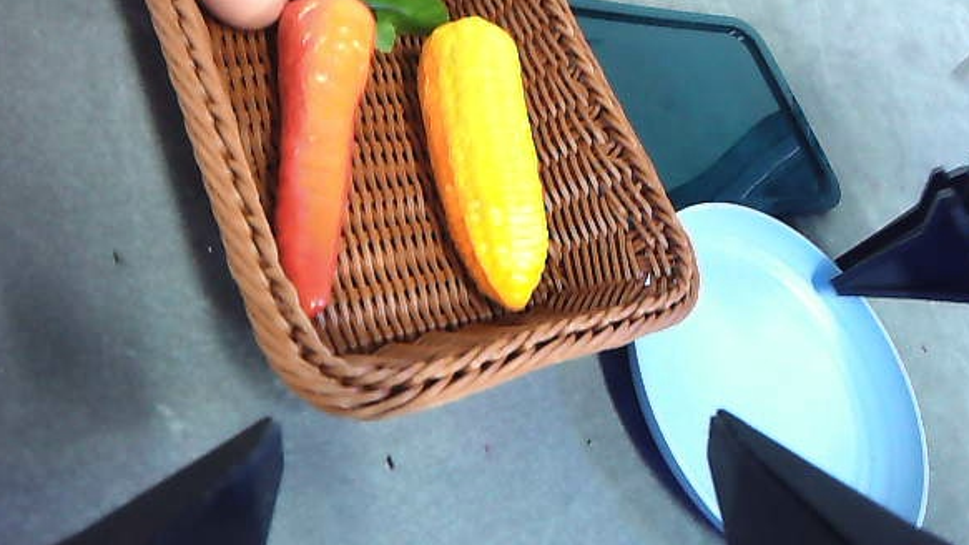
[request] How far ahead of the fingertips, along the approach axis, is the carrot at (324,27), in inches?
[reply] 8.4 inches.
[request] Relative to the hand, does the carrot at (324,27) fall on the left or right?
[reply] Left.
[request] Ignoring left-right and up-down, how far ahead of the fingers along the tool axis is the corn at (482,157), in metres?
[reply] 0.203 metres.
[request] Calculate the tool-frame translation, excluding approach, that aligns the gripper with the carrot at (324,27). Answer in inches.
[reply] Left 2.8 inches, up 2.0 inches.
